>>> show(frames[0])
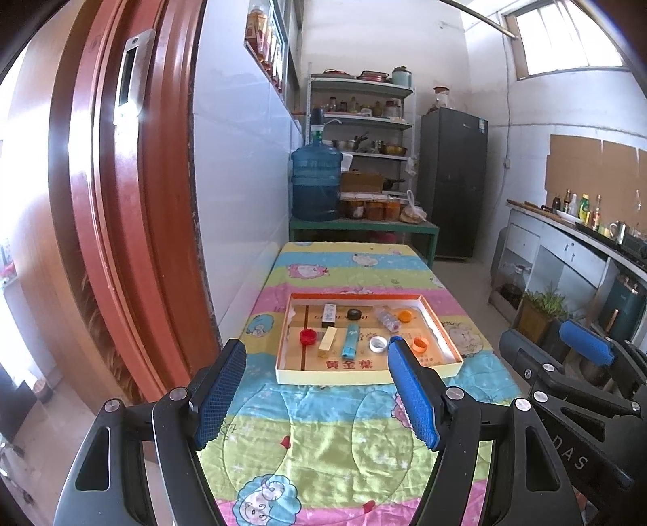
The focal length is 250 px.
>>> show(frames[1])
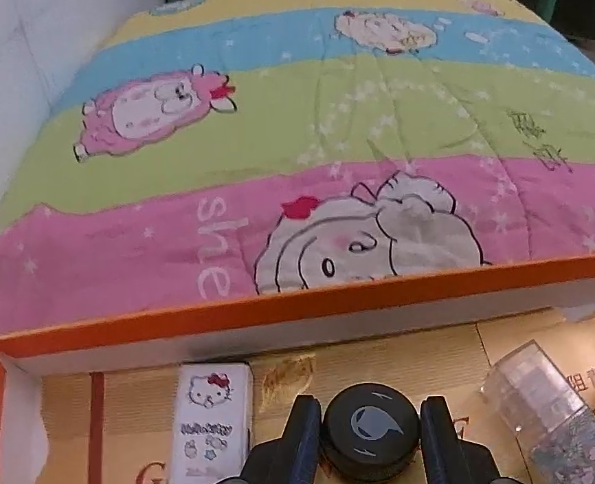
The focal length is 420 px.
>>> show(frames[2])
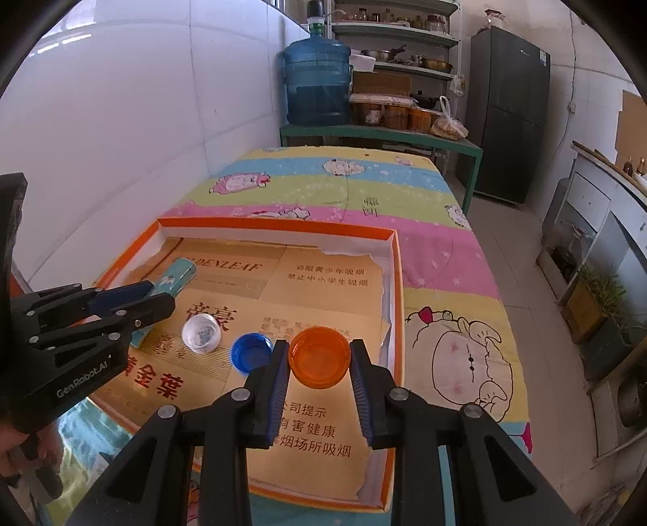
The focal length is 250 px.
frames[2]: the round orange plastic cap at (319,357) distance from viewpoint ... 11.7 cm.
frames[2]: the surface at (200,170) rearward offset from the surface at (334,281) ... 23.4 cm.
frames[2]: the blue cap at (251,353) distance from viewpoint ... 16.5 cm.
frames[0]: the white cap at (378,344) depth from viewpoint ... 43.1 cm.
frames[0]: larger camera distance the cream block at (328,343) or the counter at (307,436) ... The cream block.
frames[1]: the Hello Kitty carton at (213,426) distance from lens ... 12.0 cm.
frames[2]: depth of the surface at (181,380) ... 15.6 cm.
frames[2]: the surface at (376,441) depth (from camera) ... 6.5 cm.
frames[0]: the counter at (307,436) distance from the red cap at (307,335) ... 19.7 cm.
